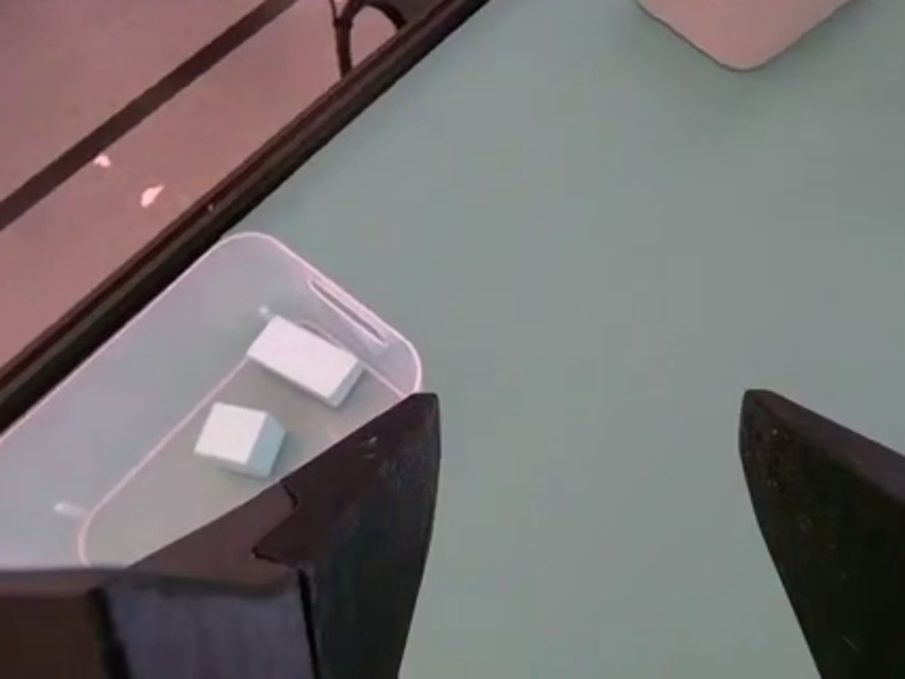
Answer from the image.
The side offset from the fingertips to the block at x=242, y=436 works out to 16.5 centimeters left.
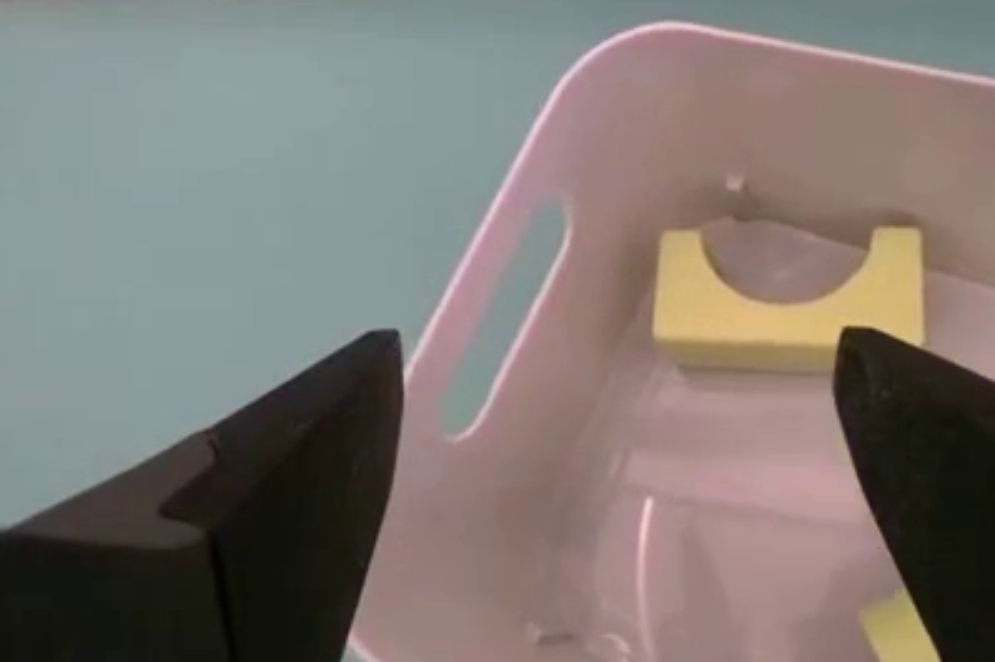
The side offset from the fingertips to the white bin at x=630, y=527 works out to 1.4 centimeters right.
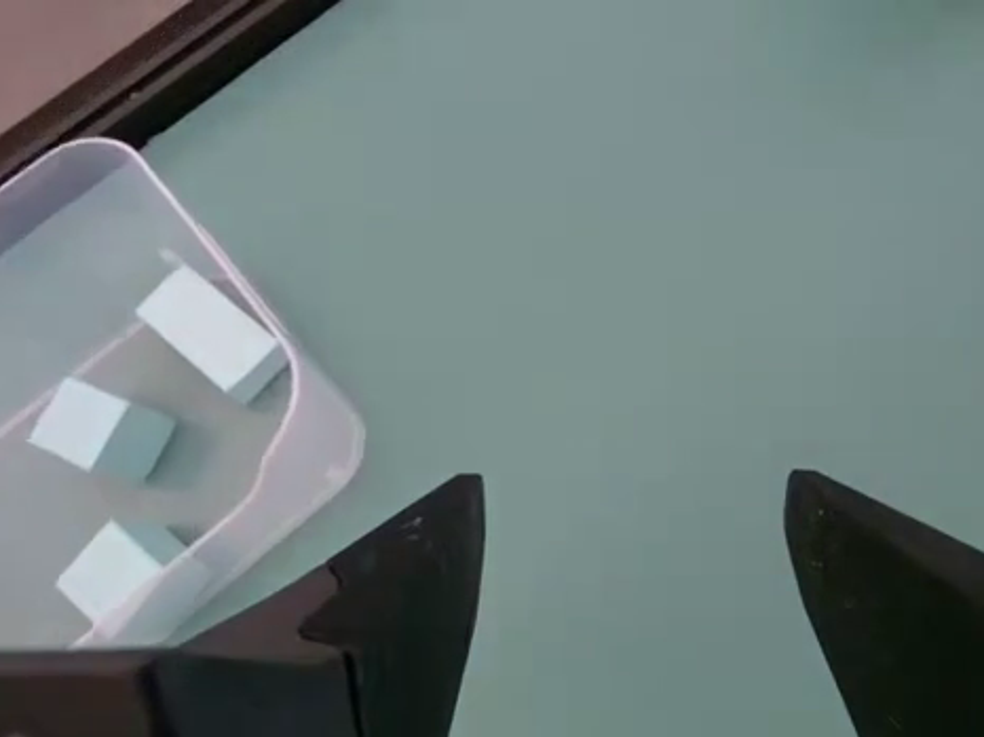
The side offset from the fingertips to the block at x=193, y=315 works out to 16.7 centimeters left.
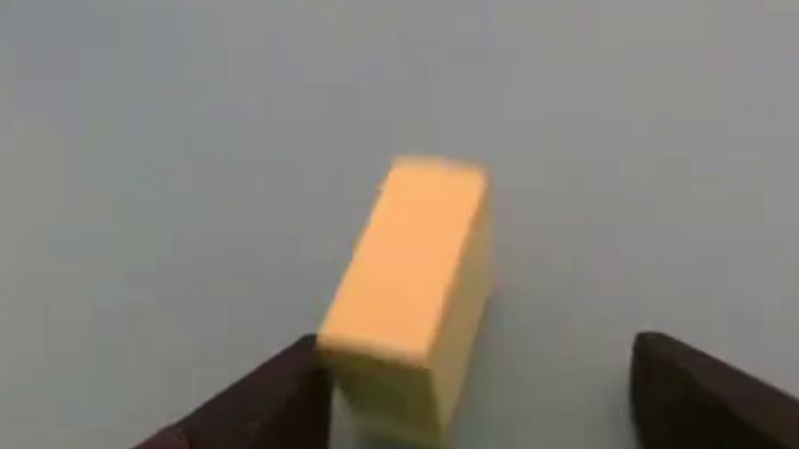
The side offset from the fingertips to the block at x=414, y=291 works out to 1.0 centimeters left.
